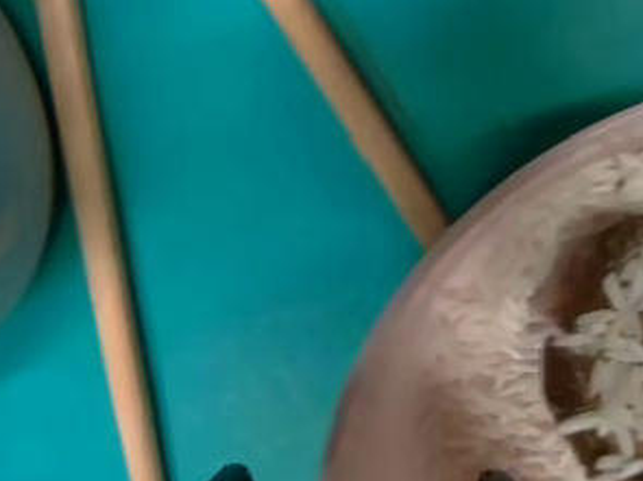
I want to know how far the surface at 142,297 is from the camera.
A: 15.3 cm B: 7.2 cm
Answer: A
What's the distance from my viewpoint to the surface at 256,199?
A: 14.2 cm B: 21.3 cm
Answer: A
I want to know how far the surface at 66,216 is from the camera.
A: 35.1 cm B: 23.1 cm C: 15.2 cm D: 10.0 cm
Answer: C
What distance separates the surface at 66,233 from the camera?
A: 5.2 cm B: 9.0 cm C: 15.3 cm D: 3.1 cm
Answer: C
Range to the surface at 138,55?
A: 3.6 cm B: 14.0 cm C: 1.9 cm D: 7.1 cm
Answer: B
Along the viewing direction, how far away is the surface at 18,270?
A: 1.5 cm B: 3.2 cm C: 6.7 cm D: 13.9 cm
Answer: D
